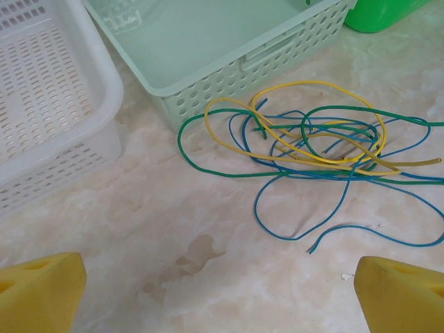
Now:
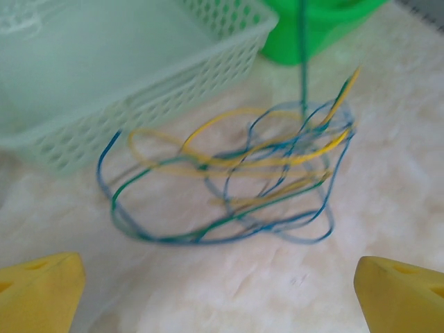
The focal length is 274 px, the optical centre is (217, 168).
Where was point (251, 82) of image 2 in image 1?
[330, 50]
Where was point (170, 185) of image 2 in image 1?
[254, 139]
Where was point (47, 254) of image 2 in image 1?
[157, 187]
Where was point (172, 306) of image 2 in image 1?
[255, 235]
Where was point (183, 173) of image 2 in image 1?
[266, 130]
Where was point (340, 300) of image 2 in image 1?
[416, 248]
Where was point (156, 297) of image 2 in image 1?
[242, 228]
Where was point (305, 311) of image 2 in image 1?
[379, 253]
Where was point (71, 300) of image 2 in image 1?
on the gripper
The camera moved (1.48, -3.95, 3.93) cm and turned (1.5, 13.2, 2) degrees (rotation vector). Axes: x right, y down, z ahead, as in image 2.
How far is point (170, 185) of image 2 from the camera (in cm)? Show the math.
Same point in image 1: (254, 139)
Lens distortion: small
With the camera's turn undone = (254, 139) rotated by (-1.5, -13.2, -2) degrees = (190, 146)
Parallax in y = 146 − 185 = -39 px
Pixels from centre = 146 − 168 = -22 px
Depth = (focal length × move down − pixels from centre × move ahead) / parallax = (274 × (-3.95) − (-22) × 3.93) / (-39) = (-1082.3 − (-86.46)) / (-39) = -995.84 / (-39) = 25.5 cm
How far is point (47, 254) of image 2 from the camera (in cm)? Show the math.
Same point in image 1: (157, 187)
Lens distortion: small
With the camera's turn undone = (157, 187) rotated by (-1.5, -13.2, -2) degrees = (87, 200)
Parallax in y = 200 − 254 = -54 px
Pixels from centre = 200 − 168 = 32 px
Depth = (focal length × move down − pixels from centre × move ahead) / parallax = (274 × (-3.95) − 32 × 3.93) / (-54) = (-1082.3 − 125.76) / (-54) = -1208.06 / (-54) = 22.4 cm
